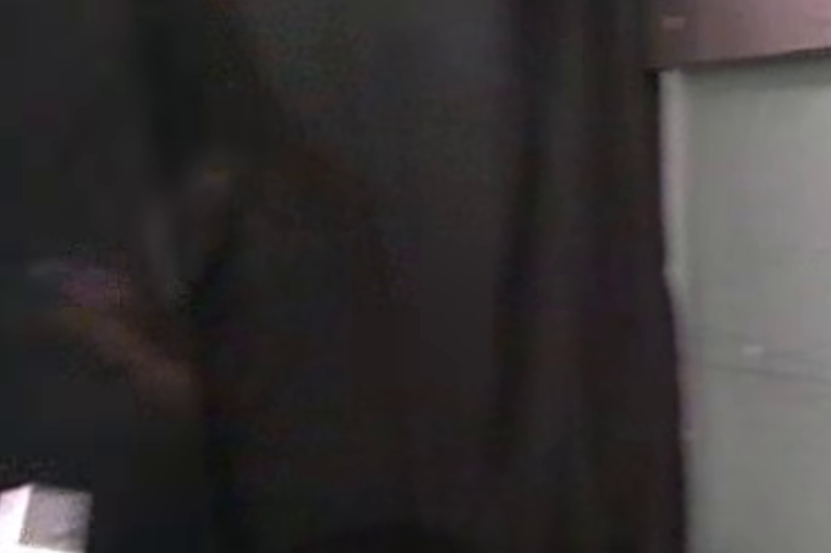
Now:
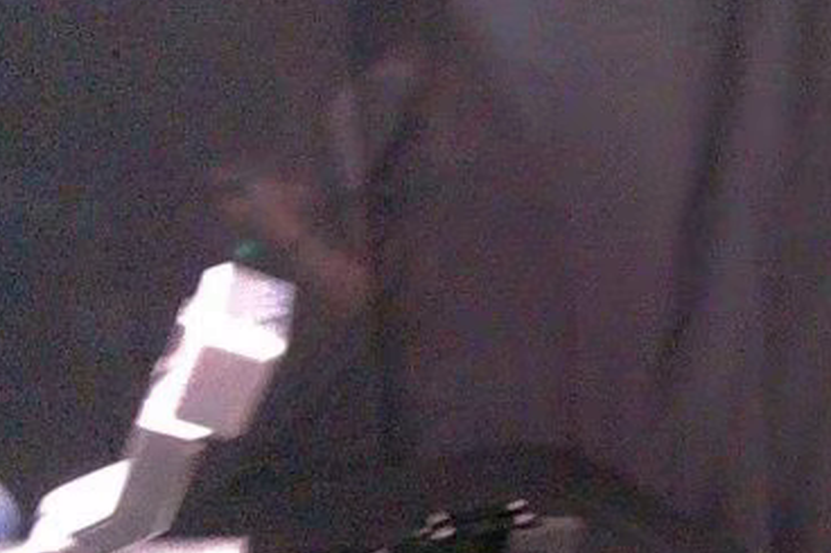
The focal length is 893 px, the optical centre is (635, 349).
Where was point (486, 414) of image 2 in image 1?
[325, 501]
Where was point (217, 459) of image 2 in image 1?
out of view
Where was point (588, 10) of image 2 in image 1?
[393, 122]
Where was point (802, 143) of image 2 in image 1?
[605, 228]
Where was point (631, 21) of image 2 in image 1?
[435, 129]
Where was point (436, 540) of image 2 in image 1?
out of view
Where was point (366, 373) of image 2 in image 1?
[200, 476]
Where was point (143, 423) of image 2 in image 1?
out of view
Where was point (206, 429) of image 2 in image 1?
out of view
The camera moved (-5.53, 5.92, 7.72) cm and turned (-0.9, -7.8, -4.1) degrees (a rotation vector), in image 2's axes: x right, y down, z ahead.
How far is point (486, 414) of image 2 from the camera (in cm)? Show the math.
In image 1: (325, 501)
Lens distortion: small
Without the rotation = (325, 501) rotated by (0.9, 7.8, 4.1) degrees = (447, 464)
Parallax in y = 464 - 414 = 50 px
Pixels from centre = 464 - 349 = 115 px
Depth = (focal length * move down - pixels from centre * move ahead) / parallax = (893 * 5.92 - 115 * 7.72) / 50 = (5286.56 - 887.8) / 50 = 4398.76 / 50 = 88.0 cm
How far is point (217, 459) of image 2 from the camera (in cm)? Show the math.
In image 1: out of view, so can't triangulate
Estimated depth ~ 76.9 cm
